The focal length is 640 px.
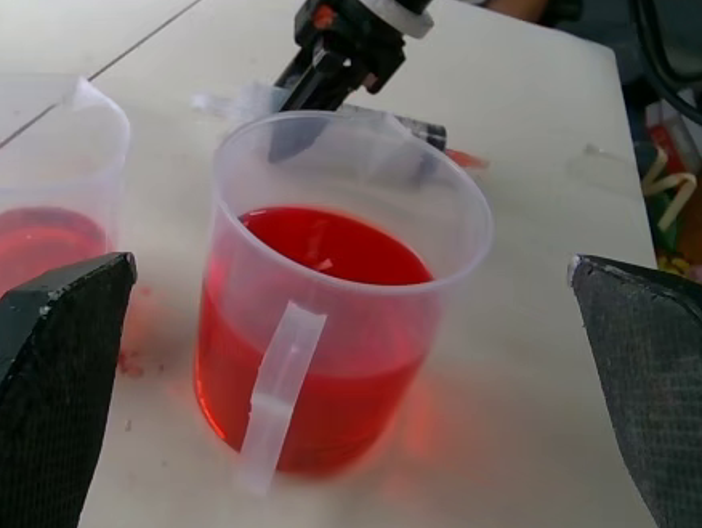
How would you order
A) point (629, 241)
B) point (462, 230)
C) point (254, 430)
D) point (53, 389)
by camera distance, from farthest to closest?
point (629, 241)
point (462, 230)
point (254, 430)
point (53, 389)

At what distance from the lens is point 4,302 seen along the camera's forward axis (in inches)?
2.87

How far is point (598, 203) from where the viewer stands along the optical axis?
1.426 feet

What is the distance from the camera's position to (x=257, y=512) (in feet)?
0.733

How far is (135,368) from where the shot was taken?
0.251 meters

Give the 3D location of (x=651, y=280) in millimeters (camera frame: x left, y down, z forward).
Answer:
(-38, 2, 85)

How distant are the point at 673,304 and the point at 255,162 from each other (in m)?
0.173

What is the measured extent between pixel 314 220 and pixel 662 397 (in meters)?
0.183

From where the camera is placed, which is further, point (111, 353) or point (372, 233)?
point (372, 233)

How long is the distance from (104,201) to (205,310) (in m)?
0.059

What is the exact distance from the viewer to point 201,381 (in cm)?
23.9

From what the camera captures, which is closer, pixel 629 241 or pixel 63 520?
pixel 63 520

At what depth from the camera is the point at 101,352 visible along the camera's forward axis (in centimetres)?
8.4

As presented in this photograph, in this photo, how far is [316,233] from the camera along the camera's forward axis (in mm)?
252

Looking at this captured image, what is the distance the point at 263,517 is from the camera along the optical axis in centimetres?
22.3

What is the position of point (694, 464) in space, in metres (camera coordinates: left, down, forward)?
(-0.038, 0.022, 0.074)

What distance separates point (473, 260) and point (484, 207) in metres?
0.031

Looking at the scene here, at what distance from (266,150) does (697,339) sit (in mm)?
179

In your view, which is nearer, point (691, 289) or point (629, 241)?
point (691, 289)

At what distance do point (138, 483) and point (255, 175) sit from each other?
0.383ft

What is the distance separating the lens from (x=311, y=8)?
0.317m

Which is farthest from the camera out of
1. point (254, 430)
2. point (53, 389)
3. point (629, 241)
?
point (629, 241)

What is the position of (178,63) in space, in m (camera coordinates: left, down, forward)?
(0.122, -0.143, 0.436)
